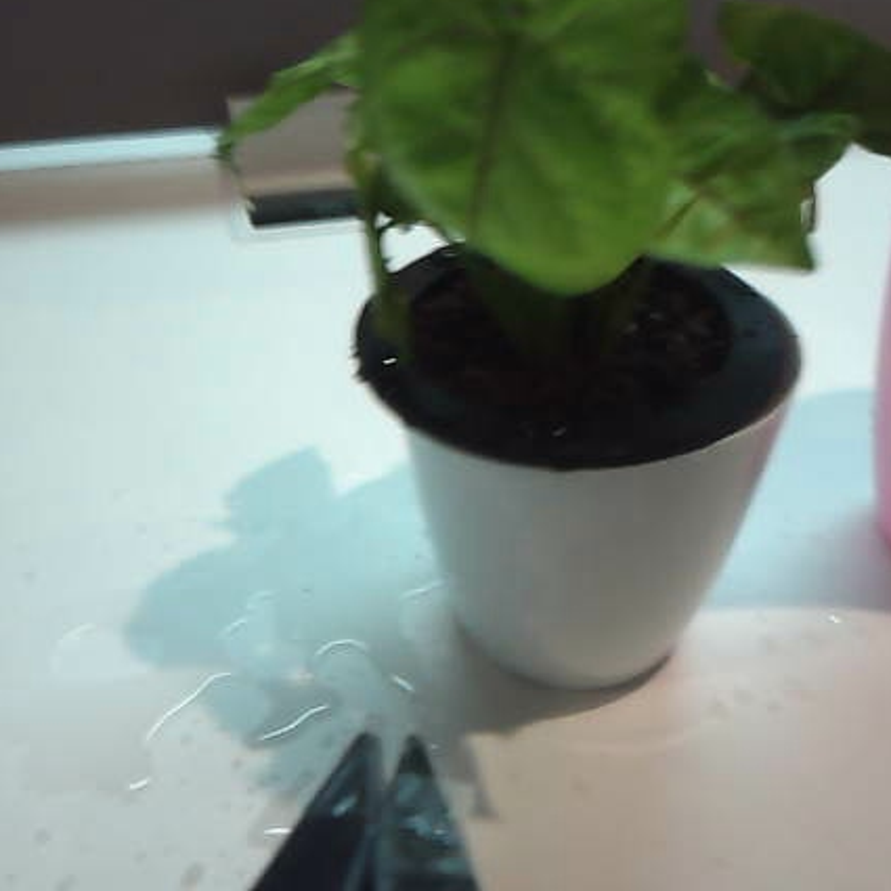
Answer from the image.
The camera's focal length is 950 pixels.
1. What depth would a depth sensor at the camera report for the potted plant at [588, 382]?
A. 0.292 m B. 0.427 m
A.
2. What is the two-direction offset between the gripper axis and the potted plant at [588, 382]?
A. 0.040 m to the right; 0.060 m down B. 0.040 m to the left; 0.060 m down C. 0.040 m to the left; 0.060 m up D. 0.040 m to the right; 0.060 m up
A.
